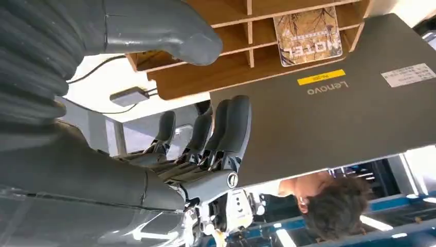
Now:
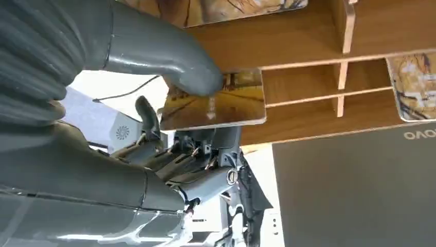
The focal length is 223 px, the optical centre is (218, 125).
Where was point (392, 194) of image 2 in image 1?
[300, 134]
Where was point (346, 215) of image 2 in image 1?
[270, 153]
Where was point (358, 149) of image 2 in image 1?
[278, 105]
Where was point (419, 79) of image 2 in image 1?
[291, 40]
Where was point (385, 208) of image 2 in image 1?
[296, 144]
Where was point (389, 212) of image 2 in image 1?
[299, 146]
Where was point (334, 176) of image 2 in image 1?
[261, 127]
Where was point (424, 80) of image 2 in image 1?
[293, 40]
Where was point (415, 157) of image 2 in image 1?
[315, 106]
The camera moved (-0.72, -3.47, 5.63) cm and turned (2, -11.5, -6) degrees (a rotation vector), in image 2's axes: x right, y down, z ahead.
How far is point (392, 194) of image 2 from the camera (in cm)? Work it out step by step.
Same point in image 1: (300, 134)
Lens distortion: small
Without the rotation = (300, 134) rotated by (-2, 11.5, 6) degrees = (354, 155)
Disparity in y = 155 - 194 = -39 px
Pixels from centre = 155 - 125 = 30 px
Depth = (focal length * move down - pixels from centre * move ahead) / disparity = (223 * (-3.47) - 30 * 5.63) / (-39) = (-773.81 - 168.9) / (-39) = -942.71 / (-39) = 24.2 cm
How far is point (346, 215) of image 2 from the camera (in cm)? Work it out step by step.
Same point in image 1: (270, 153)
Lens distortion: small
Without the rotation = (270, 153) rotated by (-2, 11.5, 6) degrees = (317, 171)
Disparity in y = 171 - 215 = -44 px
Pixels from centre = 171 - 125 = 46 px
Depth = (focal length * move down - pixels from centre * move ahead) / disparity = (223 * (-3.47) - 46 * 5.63) / (-44) = (-773.81 - 258.98) / (-44) = -1032.79 / (-44) = 23.5 cm
